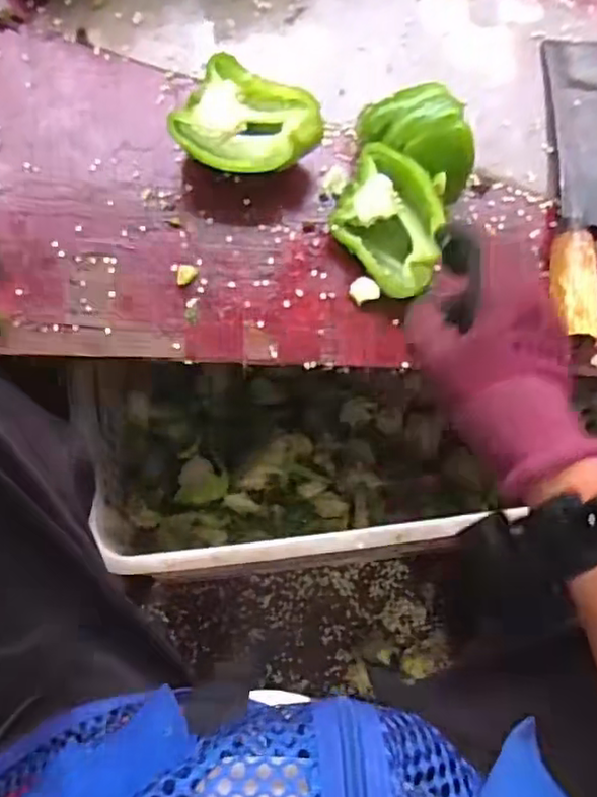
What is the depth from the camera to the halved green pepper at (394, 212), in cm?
46.6
